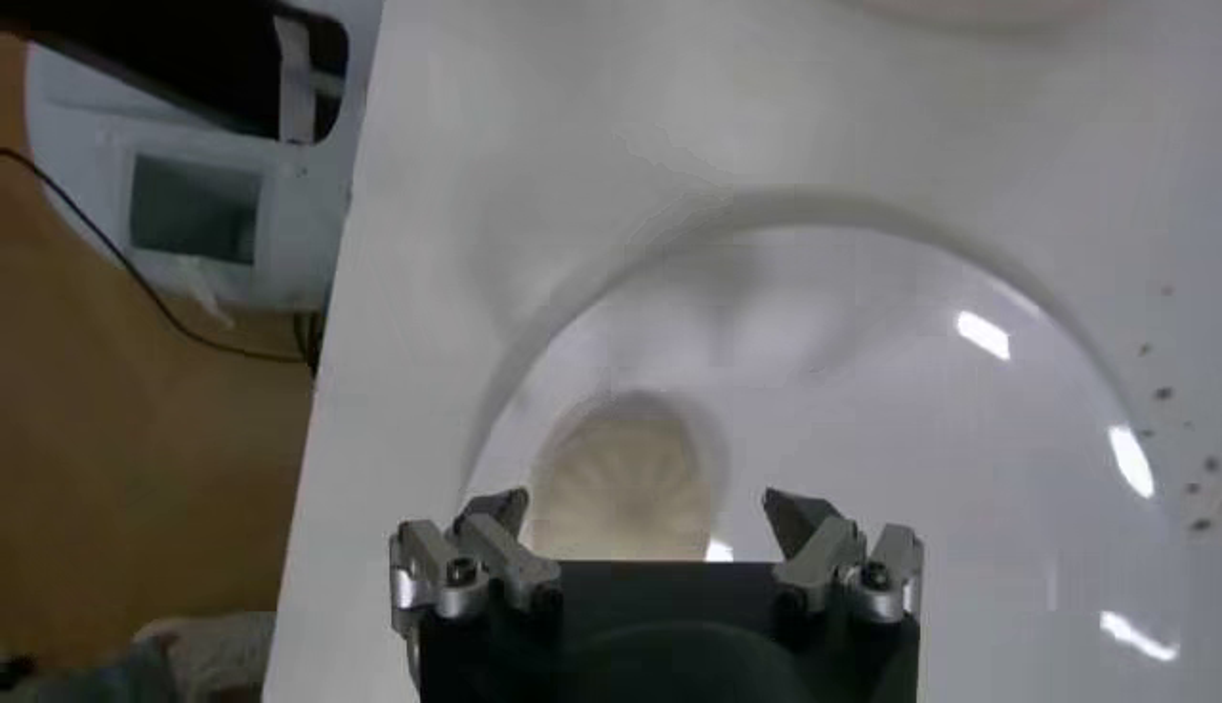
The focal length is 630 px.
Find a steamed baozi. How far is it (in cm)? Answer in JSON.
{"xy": [625, 474], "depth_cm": 28.4}
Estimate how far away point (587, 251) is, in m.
0.305
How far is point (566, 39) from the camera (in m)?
0.309
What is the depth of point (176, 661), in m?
0.931
